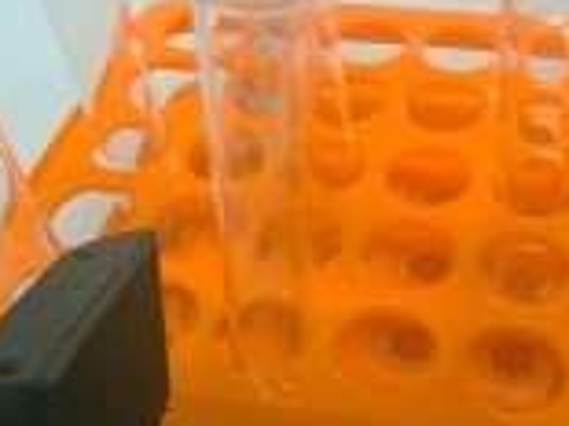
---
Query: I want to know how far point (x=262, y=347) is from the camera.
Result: about 14 cm
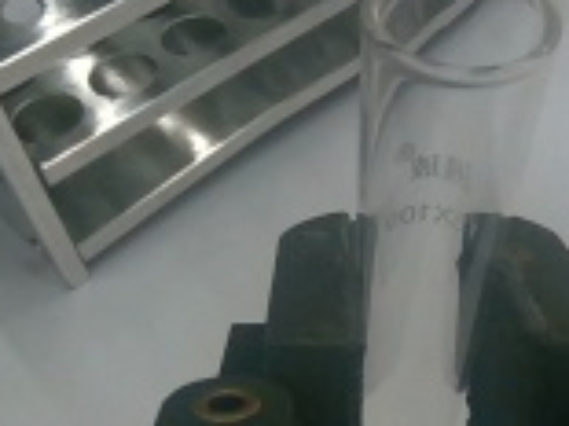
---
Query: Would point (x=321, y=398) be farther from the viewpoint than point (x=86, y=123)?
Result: no
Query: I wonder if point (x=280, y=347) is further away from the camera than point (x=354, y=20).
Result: no
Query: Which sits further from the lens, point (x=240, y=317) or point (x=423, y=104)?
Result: point (x=240, y=317)
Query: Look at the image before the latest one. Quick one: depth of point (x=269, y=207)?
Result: about 12 cm
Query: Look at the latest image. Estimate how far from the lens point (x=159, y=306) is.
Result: about 22 cm
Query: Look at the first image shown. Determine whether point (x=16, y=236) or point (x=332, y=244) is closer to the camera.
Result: point (x=16, y=236)
